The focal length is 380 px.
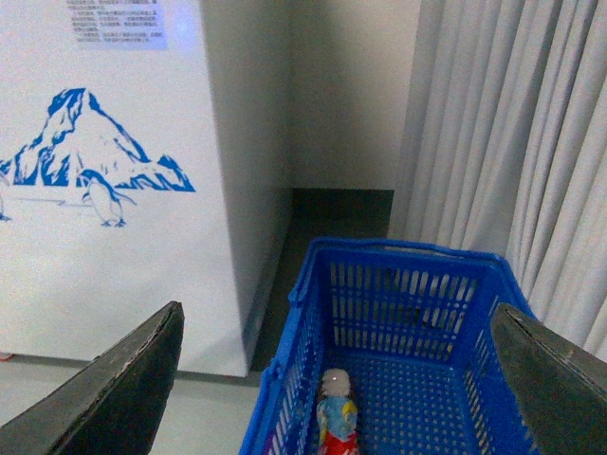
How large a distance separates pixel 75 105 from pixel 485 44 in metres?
0.53

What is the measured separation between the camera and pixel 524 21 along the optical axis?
1.443 feet

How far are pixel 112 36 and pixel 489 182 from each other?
0.51m

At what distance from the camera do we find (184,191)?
1.466 ft

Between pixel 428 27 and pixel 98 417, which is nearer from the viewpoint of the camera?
pixel 98 417

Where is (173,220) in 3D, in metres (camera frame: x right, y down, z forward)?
(-0.162, -0.014, 0.467)

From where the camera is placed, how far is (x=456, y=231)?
2.302 ft

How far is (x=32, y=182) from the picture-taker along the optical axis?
445 mm

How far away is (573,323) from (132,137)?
0.55m

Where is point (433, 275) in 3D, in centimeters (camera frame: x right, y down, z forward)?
(21.0, 7.0, 61.0)

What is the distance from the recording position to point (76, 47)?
0.37 m

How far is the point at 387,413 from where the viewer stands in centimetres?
64.2

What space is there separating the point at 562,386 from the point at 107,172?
18.36 inches

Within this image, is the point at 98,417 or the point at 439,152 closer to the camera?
the point at 98,417

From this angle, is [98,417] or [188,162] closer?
[98,417]

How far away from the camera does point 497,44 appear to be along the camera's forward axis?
0.50 m

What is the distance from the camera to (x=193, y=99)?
0.39 metres

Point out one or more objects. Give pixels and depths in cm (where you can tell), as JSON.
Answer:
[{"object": "fridge", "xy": [104, 275]}, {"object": "grey floor", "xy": [215, 411]}, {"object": "pale curtain", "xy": [512, 141], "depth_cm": 49.1}, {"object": "drink", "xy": [335, 416], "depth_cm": 58.6}, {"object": "blue basket", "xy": [398, 253]}]
